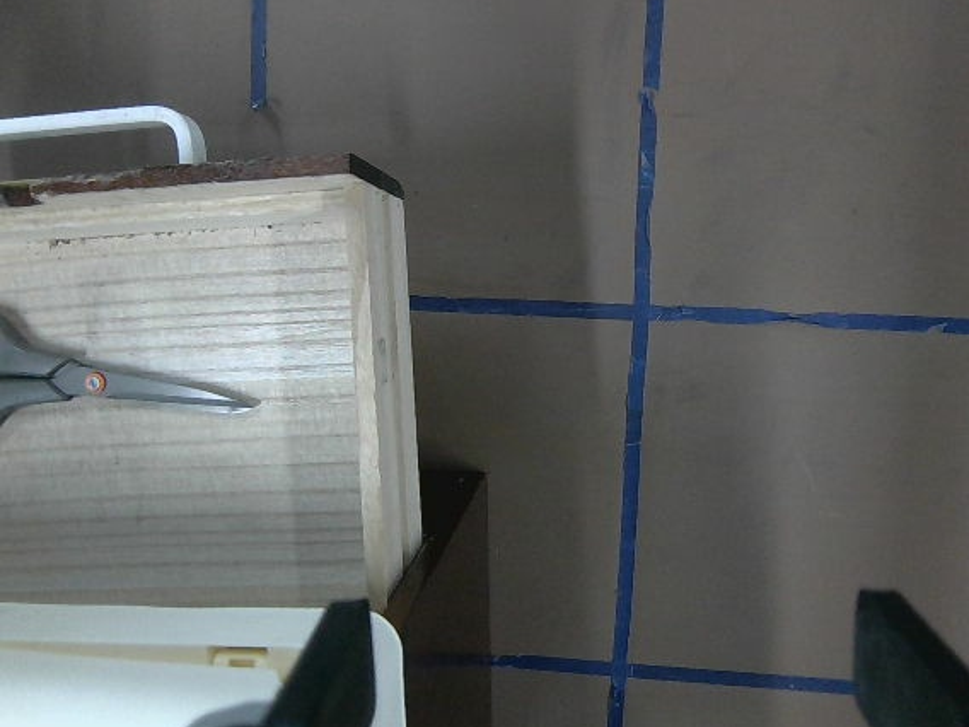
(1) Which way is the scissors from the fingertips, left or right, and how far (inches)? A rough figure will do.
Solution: 11 inches to the left
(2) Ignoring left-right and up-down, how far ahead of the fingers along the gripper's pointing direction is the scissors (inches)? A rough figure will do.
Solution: 10 inches
